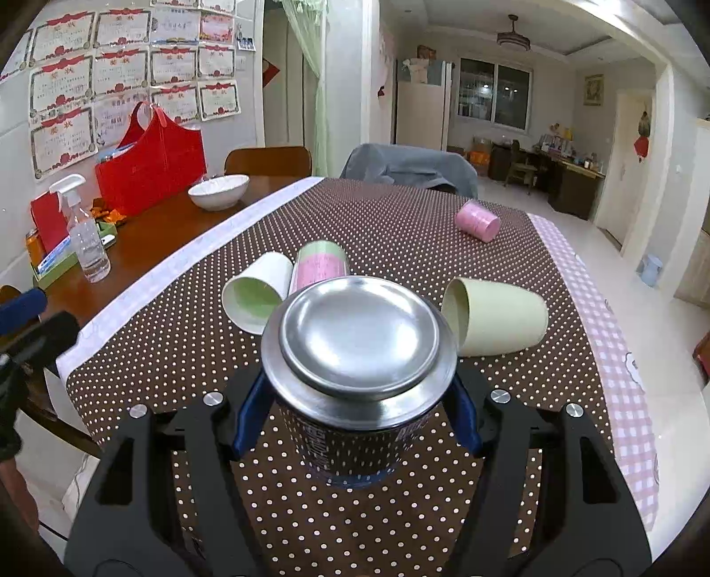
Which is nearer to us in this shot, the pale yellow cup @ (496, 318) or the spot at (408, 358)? The spot at (408, 358)
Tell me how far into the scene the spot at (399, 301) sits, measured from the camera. About 9.2 cm
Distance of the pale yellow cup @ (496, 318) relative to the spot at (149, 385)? About 34.8 cm
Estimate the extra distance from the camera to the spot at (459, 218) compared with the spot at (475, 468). About 32.2 cm
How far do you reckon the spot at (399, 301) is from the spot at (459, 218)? About 44.8 cm
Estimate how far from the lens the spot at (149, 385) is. About 20.7 cm
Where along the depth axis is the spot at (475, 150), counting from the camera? About 409.9 cm
